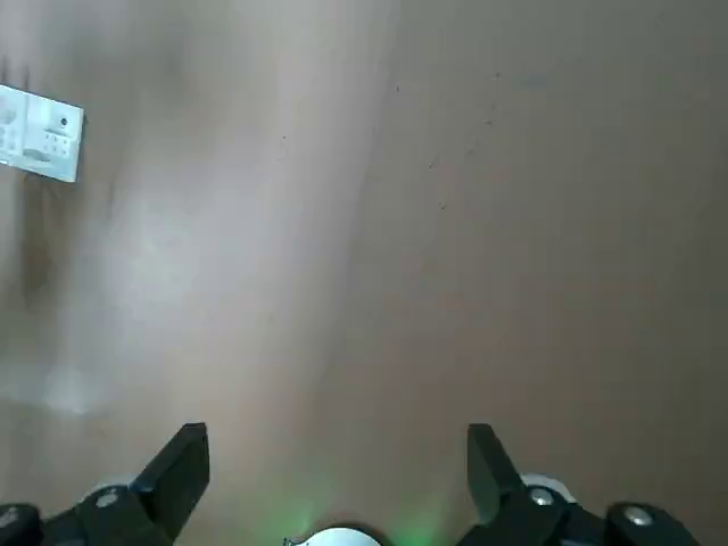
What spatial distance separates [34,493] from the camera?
0.690m

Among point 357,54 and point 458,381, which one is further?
point 458,381

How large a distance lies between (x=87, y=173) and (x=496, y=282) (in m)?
0.567

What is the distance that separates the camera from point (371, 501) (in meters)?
0.652

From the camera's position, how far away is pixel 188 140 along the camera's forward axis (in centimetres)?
57.3

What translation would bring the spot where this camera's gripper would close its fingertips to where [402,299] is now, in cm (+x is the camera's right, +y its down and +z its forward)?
(5.7, -2.1, 43.6)

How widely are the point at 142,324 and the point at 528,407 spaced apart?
1.820ft

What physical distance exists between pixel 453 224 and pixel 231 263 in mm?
301

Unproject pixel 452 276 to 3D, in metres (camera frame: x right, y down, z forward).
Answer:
(0.114, 0.003, 0.581)

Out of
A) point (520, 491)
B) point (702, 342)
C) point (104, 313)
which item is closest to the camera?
point (520, 491)

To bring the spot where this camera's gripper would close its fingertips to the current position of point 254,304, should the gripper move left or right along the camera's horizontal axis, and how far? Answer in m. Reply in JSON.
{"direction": "left", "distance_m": 0.145}

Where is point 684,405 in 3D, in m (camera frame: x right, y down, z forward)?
(0.431, 0.177, 0.591)

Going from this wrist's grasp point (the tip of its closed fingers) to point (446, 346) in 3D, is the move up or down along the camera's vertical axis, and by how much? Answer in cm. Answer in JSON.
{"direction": "down", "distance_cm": 4.2}

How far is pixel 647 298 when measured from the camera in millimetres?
567

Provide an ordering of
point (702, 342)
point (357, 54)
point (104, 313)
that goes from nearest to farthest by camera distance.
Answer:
1. point (357, 54)
2. point (702, 342)
3. point (104, 313)

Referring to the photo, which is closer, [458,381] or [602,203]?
[602,203]

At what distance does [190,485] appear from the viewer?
12.6 cm

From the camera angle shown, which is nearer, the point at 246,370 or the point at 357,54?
the point at 357,54

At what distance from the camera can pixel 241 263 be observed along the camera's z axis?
0.598 meters

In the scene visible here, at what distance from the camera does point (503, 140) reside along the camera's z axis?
544mm

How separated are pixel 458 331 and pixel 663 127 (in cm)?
35.2

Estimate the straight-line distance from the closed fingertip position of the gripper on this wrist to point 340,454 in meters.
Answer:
0.528

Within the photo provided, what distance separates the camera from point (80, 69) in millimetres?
565

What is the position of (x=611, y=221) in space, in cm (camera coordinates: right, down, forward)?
(31.0, -6.8, 55.2)

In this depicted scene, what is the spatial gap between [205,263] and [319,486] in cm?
36.7

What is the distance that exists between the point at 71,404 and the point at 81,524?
0.700 m

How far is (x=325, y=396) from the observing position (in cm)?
62.5
